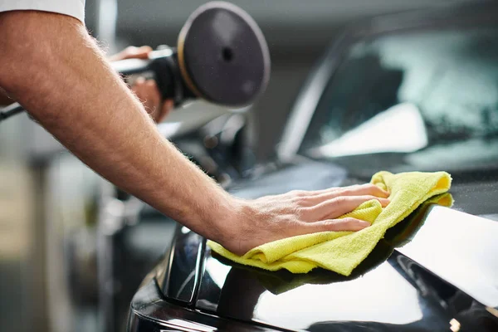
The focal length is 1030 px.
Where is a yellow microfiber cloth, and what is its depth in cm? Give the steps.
Pixel: (347, 242)
Opposite edges: (237, 262), (450, 181)
Apparent size = √((450 − 237)² + (262 − 181)²) = 228 px
Actual size ≈ 24.5 cm
Depth = focal length × actual size / apparent size = 1030 × 24.5 / 228 = 110.7 cm
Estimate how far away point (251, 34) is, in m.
1.341
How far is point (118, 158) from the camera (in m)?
1.075
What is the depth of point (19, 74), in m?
1.017
